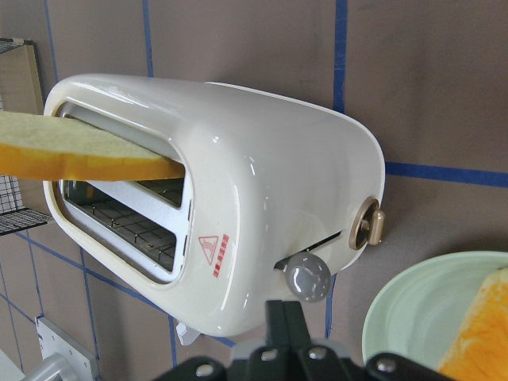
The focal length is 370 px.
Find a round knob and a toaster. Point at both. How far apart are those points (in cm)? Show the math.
Round knob: pixel (307, 273), depth ≈ 17.6 cm
Toaster: pixel (272, 206), depth ≈ 17.0 cm
Difference in the image plane ≈ 3.6 cm
Depth difference = 17.6 - 17.0 = 0.6 cm
Straight-line distance = √(difference in the image plane² + depth difference²) = √(3.6² + 0.6²) = 3.6 cm
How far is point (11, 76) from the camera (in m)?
0.655
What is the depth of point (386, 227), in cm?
30.1
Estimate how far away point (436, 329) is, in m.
0.291
